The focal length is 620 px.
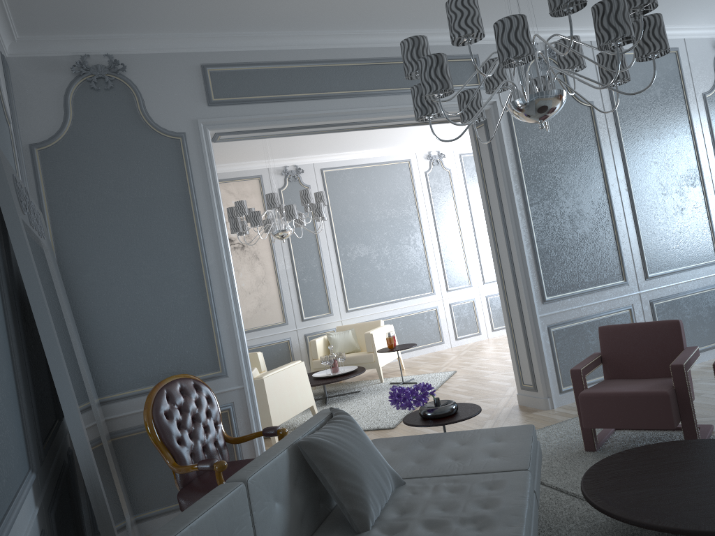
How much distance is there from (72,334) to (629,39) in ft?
8.94

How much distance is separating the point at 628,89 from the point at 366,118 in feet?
7.61

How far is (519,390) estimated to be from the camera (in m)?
4.65

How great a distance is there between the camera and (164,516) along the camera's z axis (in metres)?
3.39

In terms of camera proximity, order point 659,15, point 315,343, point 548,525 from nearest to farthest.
point 659,15 → point 548,525 → point 315,343

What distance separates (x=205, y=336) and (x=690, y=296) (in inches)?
151

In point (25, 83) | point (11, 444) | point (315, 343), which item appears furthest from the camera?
point (315, 343)

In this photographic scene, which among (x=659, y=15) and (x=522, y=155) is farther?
(x=522, y=155)

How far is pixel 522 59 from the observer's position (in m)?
2.12

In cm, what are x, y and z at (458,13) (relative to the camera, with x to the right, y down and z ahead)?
(34, -83, 211)

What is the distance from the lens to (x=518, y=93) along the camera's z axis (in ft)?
8.00

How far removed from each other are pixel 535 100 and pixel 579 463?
6.37 ft

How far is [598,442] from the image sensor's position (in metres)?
3.39

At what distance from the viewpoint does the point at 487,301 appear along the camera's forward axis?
8.54 meters

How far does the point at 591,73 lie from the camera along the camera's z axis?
4.82m

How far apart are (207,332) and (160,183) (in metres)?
0.89

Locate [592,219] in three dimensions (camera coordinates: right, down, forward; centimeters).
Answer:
(178, -29, 469)

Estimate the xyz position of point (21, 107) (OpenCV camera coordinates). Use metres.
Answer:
(-1.80, -0.80, 3.31)

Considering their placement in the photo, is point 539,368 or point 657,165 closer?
point 539,368

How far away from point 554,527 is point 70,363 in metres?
2.08

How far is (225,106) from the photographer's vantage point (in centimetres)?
373

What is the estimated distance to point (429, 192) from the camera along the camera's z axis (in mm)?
8353
